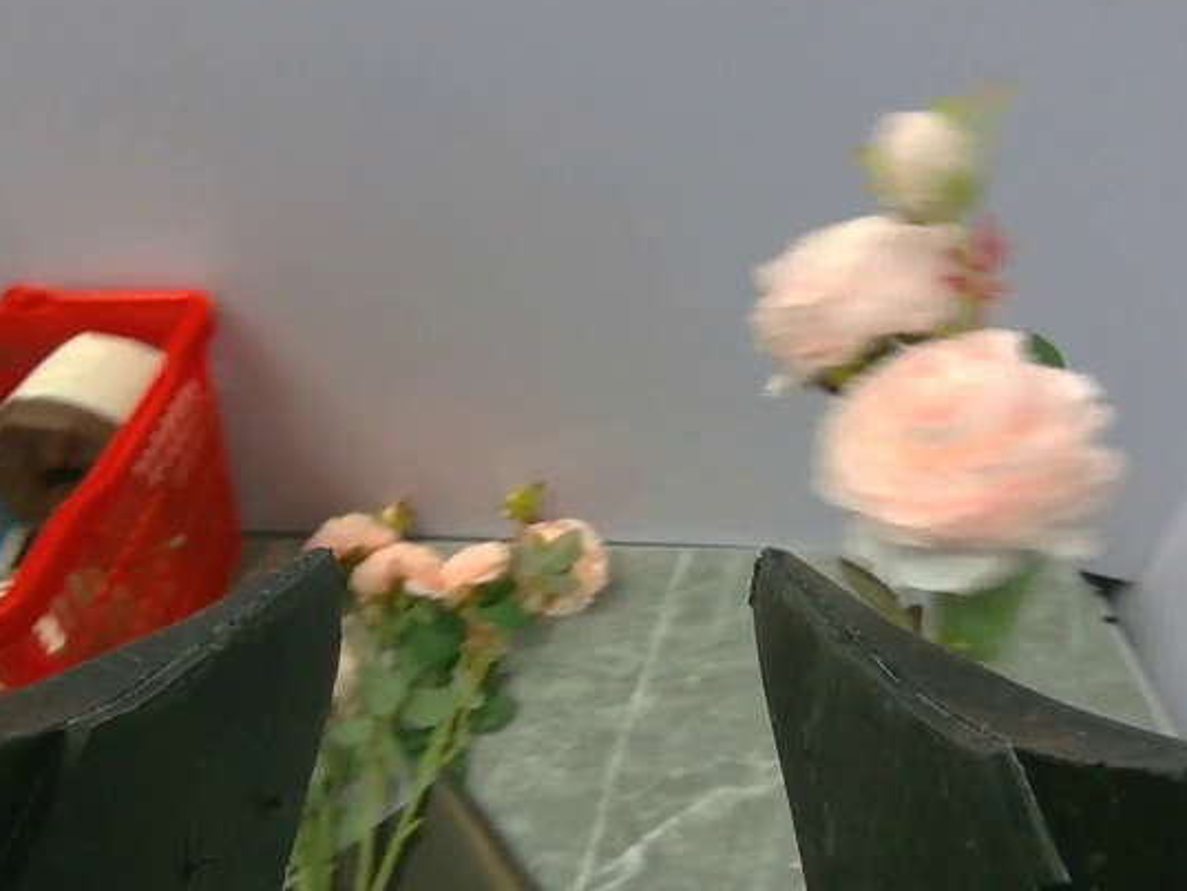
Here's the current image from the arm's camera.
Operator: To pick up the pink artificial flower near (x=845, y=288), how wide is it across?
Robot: 39 mm
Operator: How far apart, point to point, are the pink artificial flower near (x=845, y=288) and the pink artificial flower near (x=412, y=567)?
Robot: 477 mm
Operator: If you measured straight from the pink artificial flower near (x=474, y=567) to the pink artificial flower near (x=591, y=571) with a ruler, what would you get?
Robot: 92 mm
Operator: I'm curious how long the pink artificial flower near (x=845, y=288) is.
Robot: 67 mm
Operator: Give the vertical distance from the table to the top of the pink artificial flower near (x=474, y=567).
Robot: 52 mm
